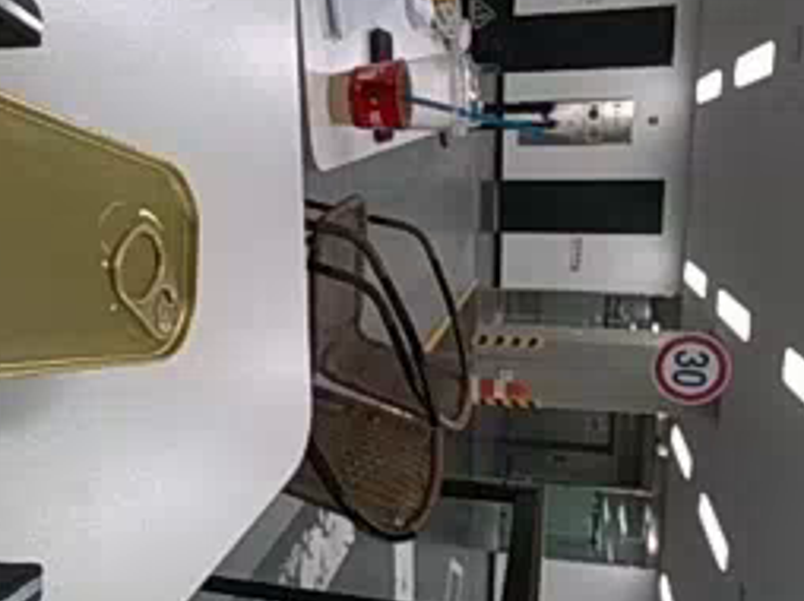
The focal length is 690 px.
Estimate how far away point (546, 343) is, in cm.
689.4
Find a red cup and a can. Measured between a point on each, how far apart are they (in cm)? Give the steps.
Red cup: pixel (378, 80), depth ≈ 75.8 cm
Can: pixel (1, 232), depth ≈ 13.9 cm
Difference in the image plane ≈ 24.2 cm
Depth difference = 75.8 − 13.9 = 61.9 cm
Straight-line distance = √(difference in the image plane² + depth difference²) = √(24.2² + 61.9²) = 66.5 cm
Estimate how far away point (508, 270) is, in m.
9.73
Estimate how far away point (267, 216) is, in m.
0.39
